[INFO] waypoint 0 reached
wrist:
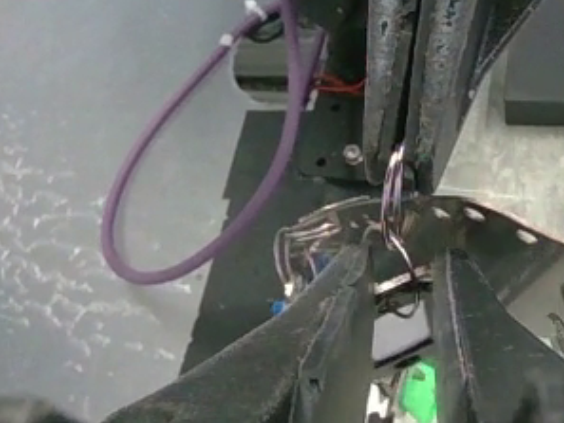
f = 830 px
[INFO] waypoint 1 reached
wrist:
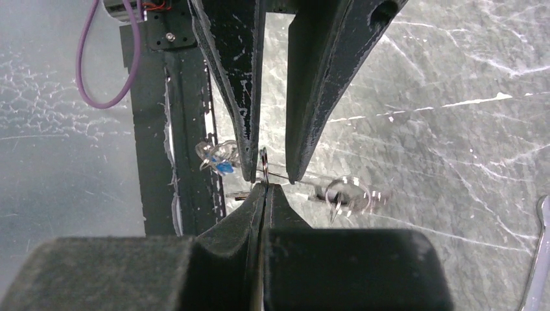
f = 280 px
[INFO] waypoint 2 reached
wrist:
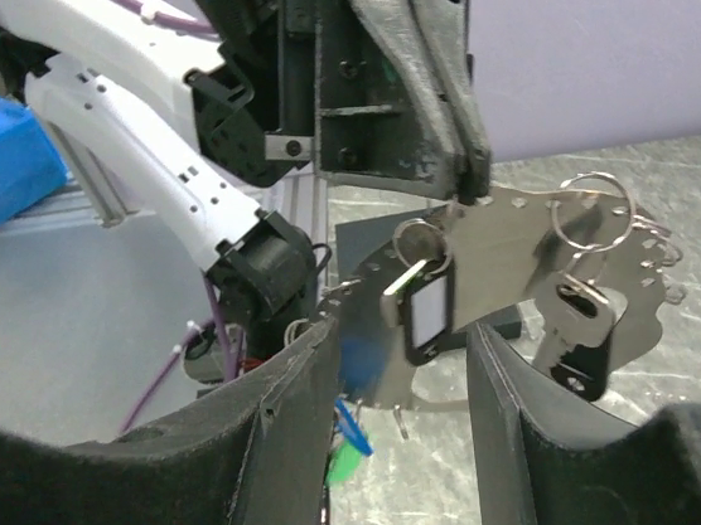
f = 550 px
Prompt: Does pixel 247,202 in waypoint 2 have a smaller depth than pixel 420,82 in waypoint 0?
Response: No.

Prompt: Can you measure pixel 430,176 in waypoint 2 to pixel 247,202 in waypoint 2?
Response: 361 mm.

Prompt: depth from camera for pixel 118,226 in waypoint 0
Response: 533 mm.

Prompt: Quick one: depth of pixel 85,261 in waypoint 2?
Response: 745 mm.

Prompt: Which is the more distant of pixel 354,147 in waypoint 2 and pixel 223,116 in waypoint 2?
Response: Pixel 223,116 in waypoint 2.

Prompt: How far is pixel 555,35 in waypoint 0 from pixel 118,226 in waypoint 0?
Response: 294 mm.

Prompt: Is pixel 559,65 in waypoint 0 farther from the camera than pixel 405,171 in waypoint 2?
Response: Yes.

